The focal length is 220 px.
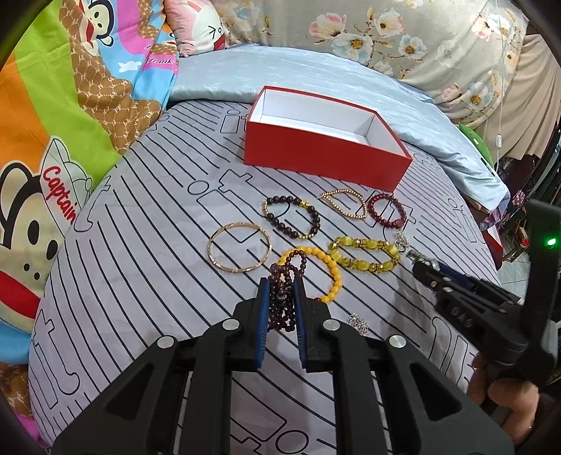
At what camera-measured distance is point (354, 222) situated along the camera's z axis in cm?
24.8

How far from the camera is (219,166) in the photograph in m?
0.270

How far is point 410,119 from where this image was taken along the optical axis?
1.682 feet

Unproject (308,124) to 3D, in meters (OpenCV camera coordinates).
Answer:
(0.055, -0.202, 0.388)

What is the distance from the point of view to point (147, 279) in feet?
0.545

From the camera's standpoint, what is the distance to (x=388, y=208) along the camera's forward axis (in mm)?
278

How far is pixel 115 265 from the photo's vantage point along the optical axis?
16.5cm

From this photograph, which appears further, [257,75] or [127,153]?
[257,75]

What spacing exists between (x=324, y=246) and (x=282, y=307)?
0.395 feet

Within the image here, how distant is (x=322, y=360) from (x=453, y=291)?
0.124 meters

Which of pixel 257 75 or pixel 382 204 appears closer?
pixel 382 204

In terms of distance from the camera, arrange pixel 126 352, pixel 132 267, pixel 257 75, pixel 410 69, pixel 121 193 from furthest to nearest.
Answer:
pixel 410 69 → pixel 257 75 → pixel 121 193 → pixel 132 267 → pixel 126 352

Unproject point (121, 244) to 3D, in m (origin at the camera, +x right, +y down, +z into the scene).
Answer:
(-0.165, 0.018, 0.179)

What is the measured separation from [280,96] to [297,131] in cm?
18.4

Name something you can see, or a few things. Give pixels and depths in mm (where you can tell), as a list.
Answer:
- red box (326,154): 260 mm
- dark bead strand (282,298)
- bed (140,280): 164 mm

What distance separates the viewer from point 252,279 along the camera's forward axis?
188 millimetres

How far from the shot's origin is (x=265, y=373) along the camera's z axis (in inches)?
5.46

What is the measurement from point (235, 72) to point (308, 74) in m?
0.239
